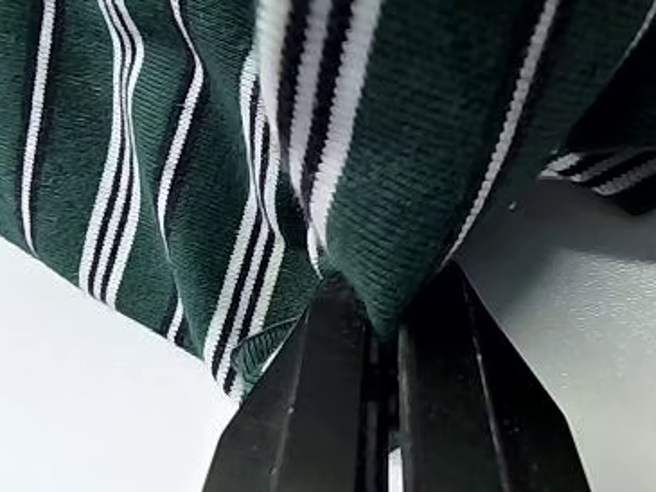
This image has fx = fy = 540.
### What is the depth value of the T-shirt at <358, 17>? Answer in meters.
Around 0.057 meters.

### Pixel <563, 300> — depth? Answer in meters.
Around 0.112 meters.

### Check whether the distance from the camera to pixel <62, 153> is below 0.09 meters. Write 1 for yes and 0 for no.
0

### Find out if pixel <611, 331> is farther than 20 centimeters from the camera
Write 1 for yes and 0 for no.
0

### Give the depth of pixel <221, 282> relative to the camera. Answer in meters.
Around 0.121 meters.

